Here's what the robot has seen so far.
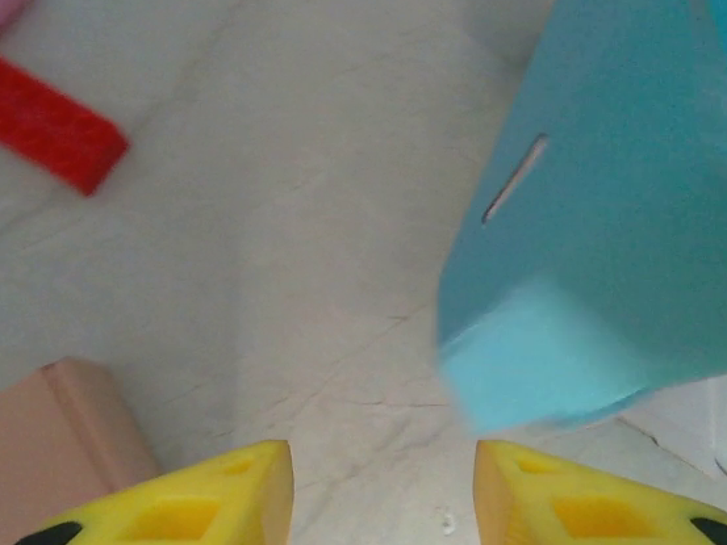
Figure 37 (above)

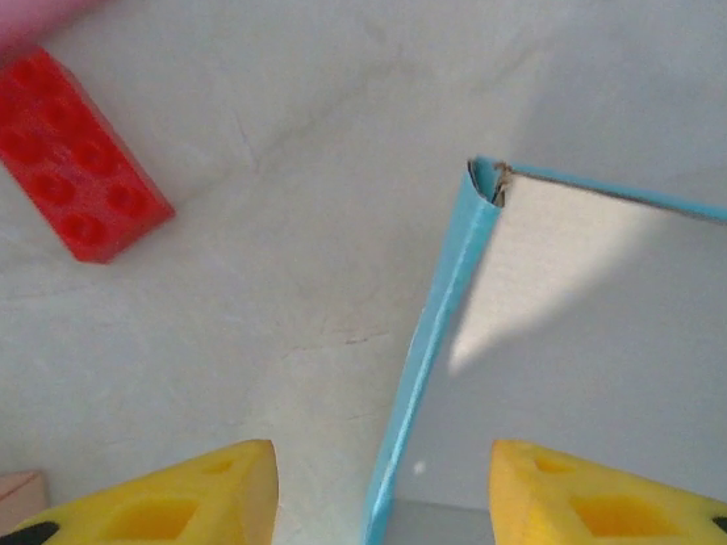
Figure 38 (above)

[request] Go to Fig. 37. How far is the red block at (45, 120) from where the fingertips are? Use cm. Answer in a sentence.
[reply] The distance from the fingertips to the red block at (45, 120) is 20.8 centimetres.
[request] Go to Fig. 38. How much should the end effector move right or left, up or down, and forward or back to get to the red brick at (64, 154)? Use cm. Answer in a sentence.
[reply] In the end effector's own frame, reaching the red brick at (64, 154) takes a move of 10.0 centimetres to the left, 3.5 centimetres up and 9.4 centimetres forward.
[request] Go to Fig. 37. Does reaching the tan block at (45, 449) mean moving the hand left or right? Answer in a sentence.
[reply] To reach the tan block at (45, 449), the hand has to go left.
